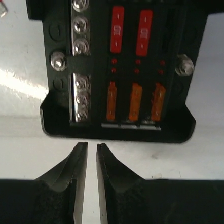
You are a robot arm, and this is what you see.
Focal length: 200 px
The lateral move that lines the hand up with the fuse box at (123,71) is 21 millimetres right.
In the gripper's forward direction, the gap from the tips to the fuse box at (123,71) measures 7 millimetres.
